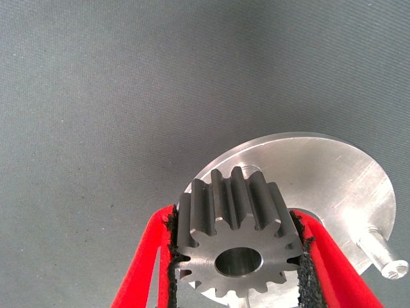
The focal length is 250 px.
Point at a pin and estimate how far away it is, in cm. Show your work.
Position in the image: (385, 255)
Edge pixels: (372, 261), (389, 247)
Size in pixels = sqrt((389 - 372)**2 + (261 - 247)**2) = 22 px
Physical size ~ 1.2 cm
Distance = focal length * physical size / size in pixels = 250 * 1.2 / 22 = 13.6 cm
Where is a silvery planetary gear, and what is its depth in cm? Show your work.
Position in the image: (236, 241)
Edge pixels: (176, 243), (296, 231)
Size in pixels = sqrt((296 - 176)**2 + (243 - 231)**2) = 121 px
Physical size ~ 3.7 cm
Distance = focal length * physical size / size in pixels = 250 * 3.7 / 121 = 7.6 cm
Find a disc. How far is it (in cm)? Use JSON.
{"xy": [333, 186], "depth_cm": 13.3}
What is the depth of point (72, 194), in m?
0.136
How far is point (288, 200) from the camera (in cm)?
13.7
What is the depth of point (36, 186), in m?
0.133
